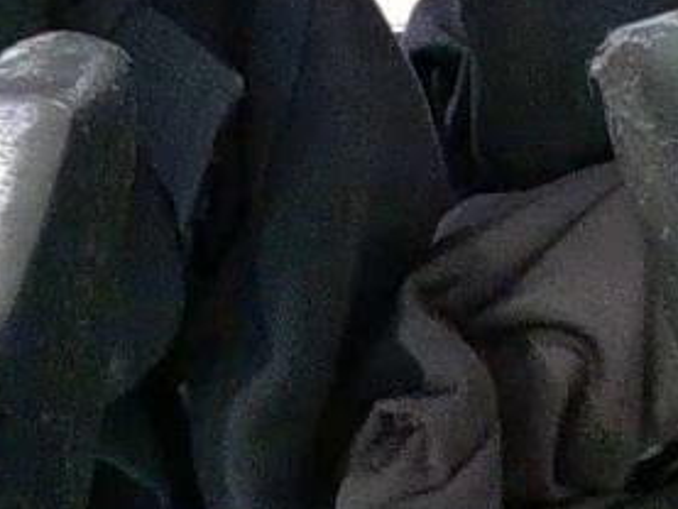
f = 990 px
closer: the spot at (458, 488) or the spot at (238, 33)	spot at (238, 33)
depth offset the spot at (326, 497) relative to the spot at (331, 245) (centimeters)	3.5
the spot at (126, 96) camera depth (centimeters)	9.0
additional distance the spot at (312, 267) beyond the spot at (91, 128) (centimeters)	11.1
